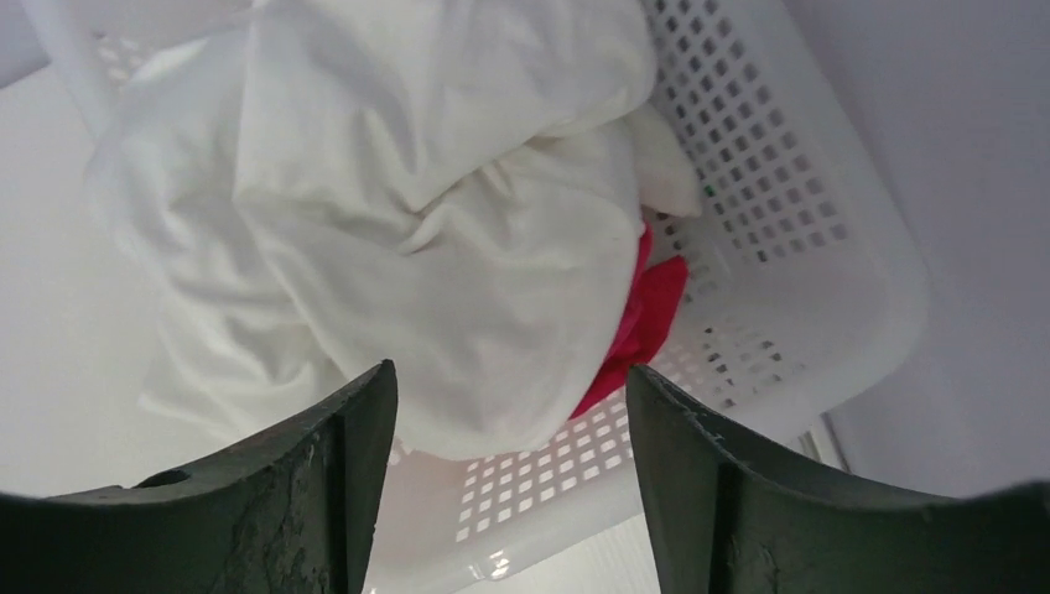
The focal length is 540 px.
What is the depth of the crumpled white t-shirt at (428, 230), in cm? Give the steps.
Physical size ≈ 19.1 cm
Endpoints: (109, 230), (640, 230)
Apparent size = 640 - 109 = 531 px
Depth = focal length × physical size / apparent size = 540 × 19.1 / 531 = 19.4 cm
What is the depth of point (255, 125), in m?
0.184
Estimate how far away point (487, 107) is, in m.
0.199
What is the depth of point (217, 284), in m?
0.178
